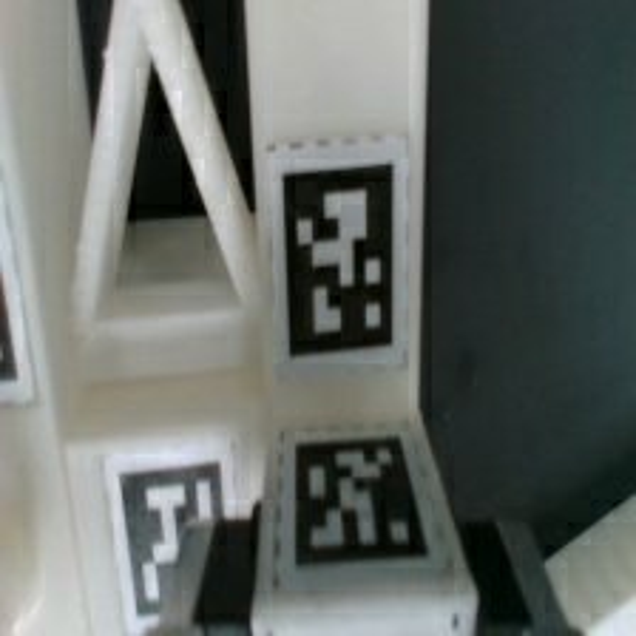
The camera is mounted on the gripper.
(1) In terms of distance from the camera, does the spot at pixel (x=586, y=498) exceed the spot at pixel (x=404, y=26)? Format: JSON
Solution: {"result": true}
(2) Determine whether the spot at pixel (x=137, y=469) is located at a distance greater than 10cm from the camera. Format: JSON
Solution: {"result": false}
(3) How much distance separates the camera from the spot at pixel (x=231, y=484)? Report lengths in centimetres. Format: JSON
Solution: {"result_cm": 9}
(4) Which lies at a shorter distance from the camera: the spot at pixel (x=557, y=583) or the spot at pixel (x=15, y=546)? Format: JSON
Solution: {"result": "spot at pixel (x=15, y=546)"}
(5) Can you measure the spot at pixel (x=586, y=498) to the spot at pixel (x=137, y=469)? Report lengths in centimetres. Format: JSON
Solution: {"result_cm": 22}
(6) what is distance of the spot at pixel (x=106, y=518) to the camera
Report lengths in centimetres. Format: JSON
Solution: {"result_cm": 9}
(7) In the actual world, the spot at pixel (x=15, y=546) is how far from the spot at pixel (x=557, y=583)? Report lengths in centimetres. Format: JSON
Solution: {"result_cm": 22}
